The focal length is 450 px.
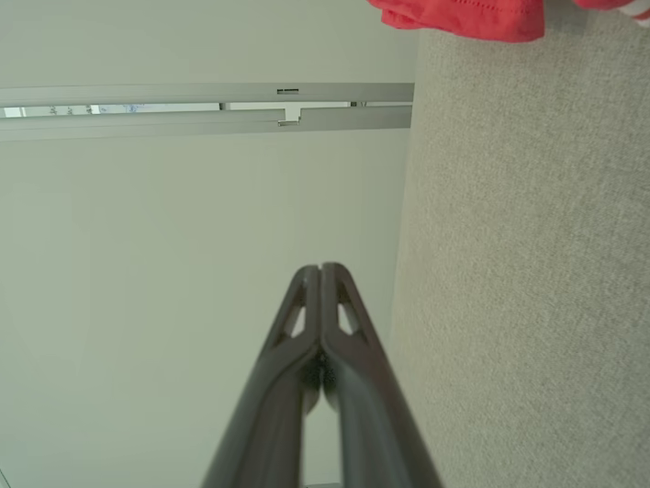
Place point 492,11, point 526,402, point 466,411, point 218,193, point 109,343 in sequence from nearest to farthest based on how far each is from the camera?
point 492,11, point 526,402, point 466,411, point 218,193, point 109,343

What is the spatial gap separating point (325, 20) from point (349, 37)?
4.4cm

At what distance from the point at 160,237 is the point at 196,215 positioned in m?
0.083

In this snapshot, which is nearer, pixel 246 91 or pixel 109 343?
pixel 246 91

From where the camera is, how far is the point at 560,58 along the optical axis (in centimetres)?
20.2

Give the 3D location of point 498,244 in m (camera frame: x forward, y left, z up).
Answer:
(0.264, -0.099, 0.000)

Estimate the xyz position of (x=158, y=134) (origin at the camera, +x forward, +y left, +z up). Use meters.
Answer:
(0.743, 0.280, 0.183)

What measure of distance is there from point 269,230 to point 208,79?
283mm

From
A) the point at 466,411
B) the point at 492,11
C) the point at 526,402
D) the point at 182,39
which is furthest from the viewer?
the point at 182,39

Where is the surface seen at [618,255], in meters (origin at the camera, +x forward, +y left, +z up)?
(0.178, -0.113, -0.005)

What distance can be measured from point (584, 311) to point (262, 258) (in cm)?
71.1

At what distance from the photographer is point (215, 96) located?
2.369 ft

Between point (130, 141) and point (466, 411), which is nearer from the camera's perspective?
point (466, 411)

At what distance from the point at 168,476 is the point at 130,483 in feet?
0.340

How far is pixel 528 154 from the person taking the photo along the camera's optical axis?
23.1 centimetres

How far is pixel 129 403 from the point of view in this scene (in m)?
1.023

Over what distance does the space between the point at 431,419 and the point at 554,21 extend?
31.6cm

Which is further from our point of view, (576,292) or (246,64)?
(246,64)

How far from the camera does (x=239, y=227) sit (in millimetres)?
835

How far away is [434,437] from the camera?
15.51 inches

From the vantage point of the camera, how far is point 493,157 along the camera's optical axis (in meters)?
0.264

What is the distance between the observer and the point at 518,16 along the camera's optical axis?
7.08 inches

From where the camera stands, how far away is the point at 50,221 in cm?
79.4
